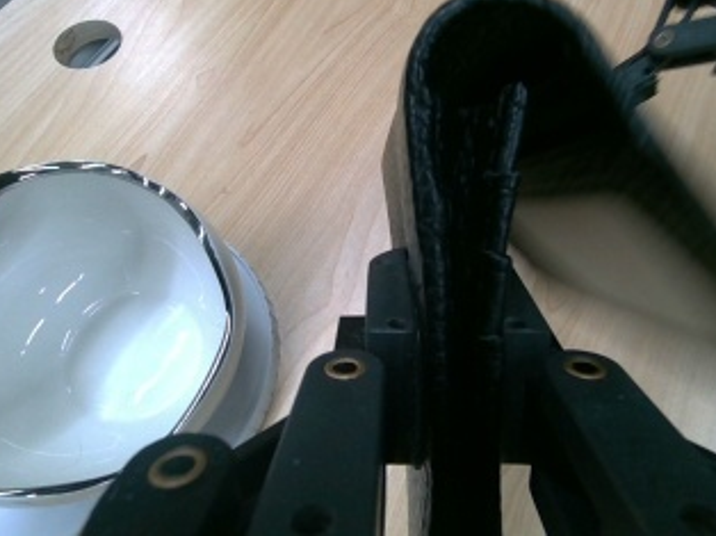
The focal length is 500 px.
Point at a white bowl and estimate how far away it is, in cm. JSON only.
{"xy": [87, 329], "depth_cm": 25.6}
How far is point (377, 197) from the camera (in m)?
0.313
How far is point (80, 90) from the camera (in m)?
0.349
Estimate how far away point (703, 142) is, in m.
0.328
